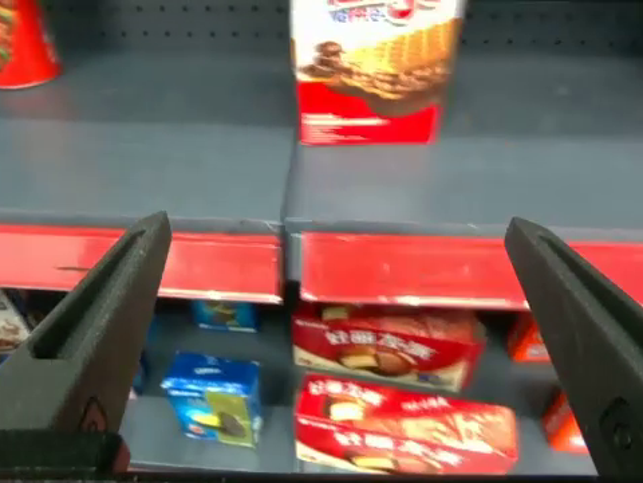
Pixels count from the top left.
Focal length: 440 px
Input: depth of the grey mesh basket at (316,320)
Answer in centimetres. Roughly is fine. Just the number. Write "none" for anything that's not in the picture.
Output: none
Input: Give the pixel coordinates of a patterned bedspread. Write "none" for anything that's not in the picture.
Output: none
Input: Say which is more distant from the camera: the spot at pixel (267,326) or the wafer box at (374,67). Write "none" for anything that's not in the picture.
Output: spot at pixel (267,326)
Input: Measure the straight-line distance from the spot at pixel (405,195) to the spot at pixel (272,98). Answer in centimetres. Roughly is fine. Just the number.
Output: 16
